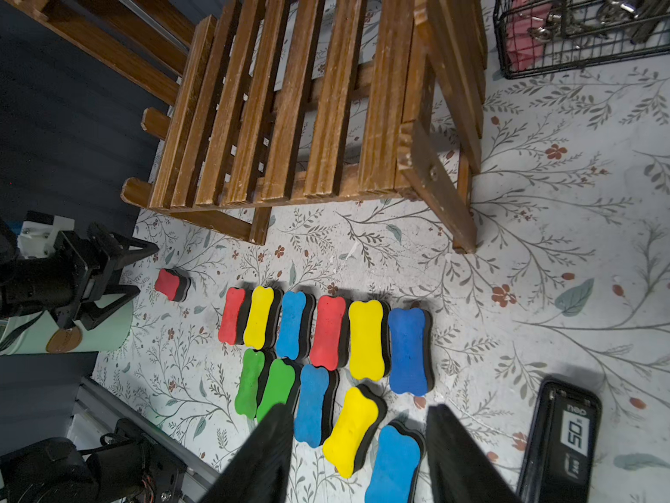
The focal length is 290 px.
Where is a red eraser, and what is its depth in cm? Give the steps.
Position in the image: (330, 352)
Edges: (315, 330), (348, 336)
Span in pixels = sqrt((348 - 315)^2 + (336 - 330)^2) = 34 px
Real span: about 3.8 cm
Depth = focal length * real span / span in pixels = 290 * 3.8 / 34 = 32.4 cm
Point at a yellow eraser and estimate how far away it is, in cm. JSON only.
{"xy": [367, 313], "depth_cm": 29.5}
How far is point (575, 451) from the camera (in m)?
0.178
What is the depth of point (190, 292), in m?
0.489
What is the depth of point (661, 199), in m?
0.216
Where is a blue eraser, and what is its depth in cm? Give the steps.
Position in the image: (410, 378)
Edges: (391, 352), (429, 351)
Span in pixels = sqrt((429 - 391)^2 + (352 - 351)^2) = 38 px
Real span: about 3.5 cm
Depth = focal length * real span / span in pixels = 290 * 3.5 / 38 = 26.7 cm
